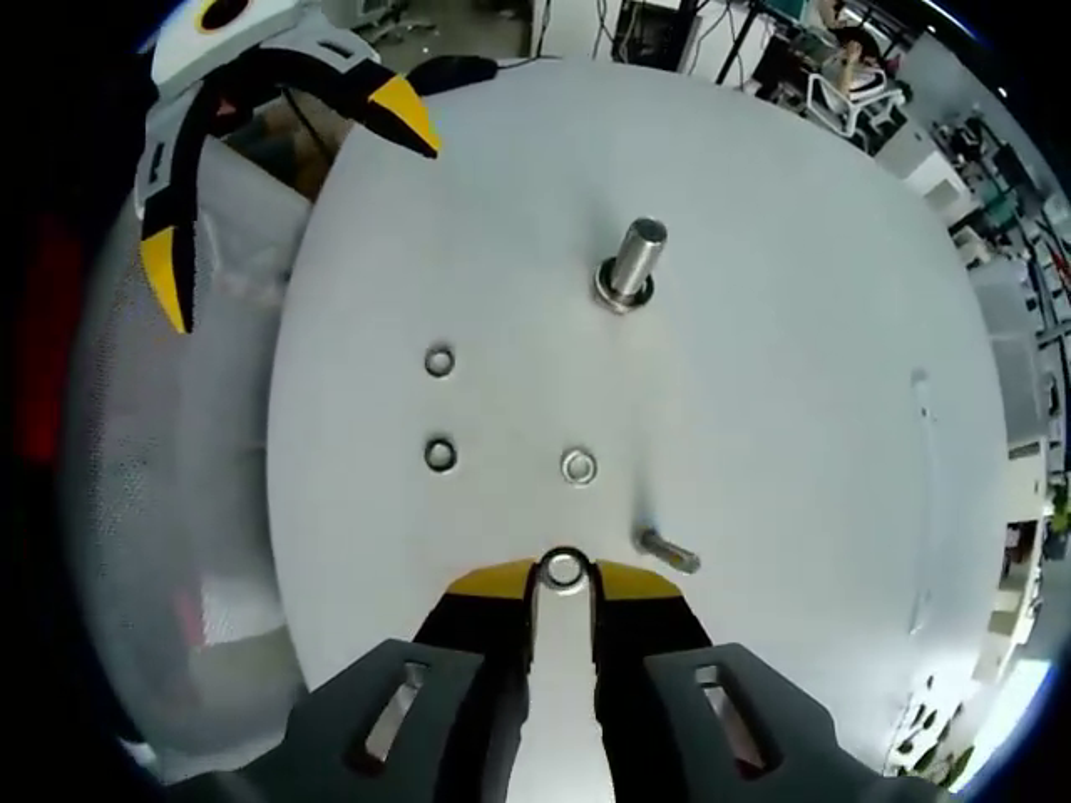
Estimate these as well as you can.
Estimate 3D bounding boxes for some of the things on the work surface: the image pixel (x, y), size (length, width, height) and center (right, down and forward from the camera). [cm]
- large metal bolt: [623, 283]; [3.2, 2.6, 6.6]; [4.9, -6.8, 17.6] cm

